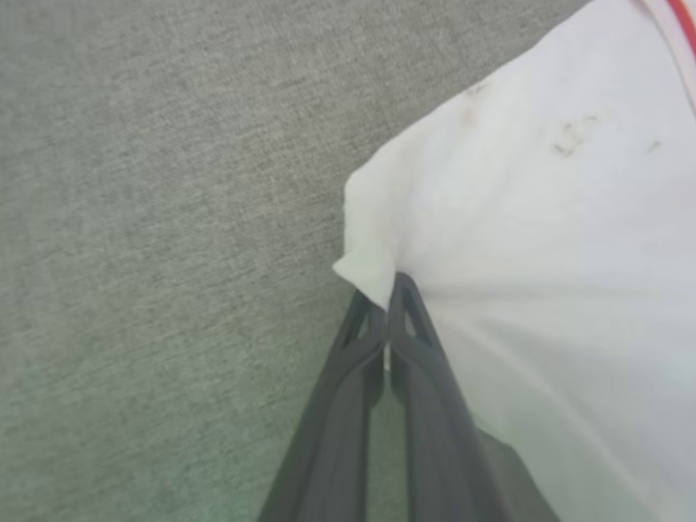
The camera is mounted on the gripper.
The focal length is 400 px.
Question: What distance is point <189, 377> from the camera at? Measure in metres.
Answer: Approximately 0.104 metres.

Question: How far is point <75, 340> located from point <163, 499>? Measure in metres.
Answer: Approximately 0.046 metres.

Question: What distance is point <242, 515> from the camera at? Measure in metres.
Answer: Approximately 0.099 metres.

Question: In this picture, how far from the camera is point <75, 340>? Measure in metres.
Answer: Approximately 0.109 metres.

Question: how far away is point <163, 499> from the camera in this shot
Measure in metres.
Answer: Approximately 0.101 metres.

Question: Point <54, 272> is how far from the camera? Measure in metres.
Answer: Approximately 0.112 metres.

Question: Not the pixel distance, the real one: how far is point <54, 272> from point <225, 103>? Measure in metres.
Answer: Approximately 0.064 metres.

